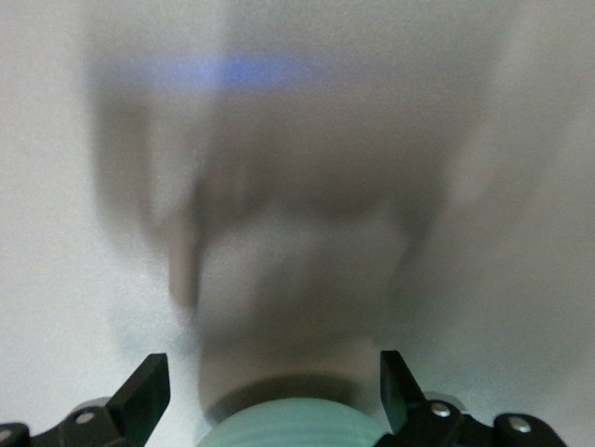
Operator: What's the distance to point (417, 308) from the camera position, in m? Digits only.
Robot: 0.162
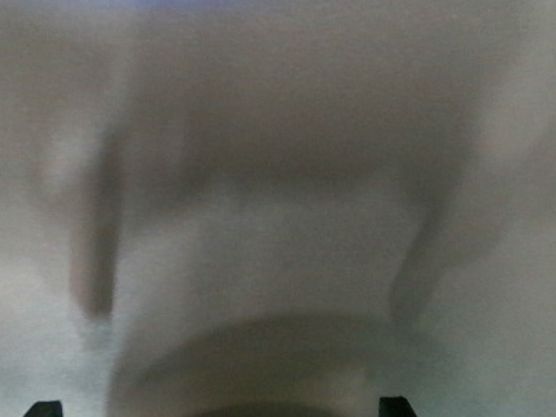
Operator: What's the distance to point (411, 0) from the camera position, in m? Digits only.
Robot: 0.116
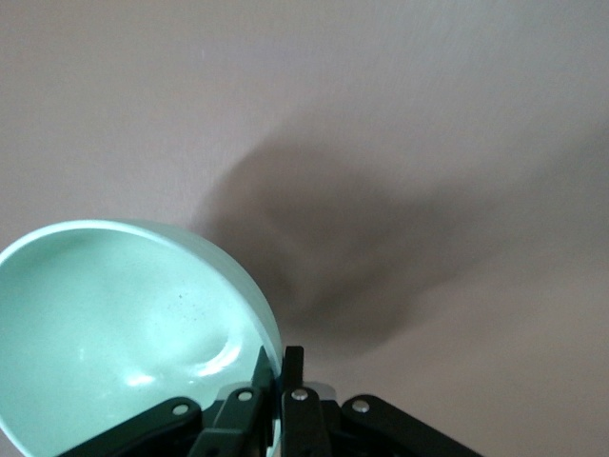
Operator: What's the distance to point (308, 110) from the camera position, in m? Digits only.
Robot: 0.194
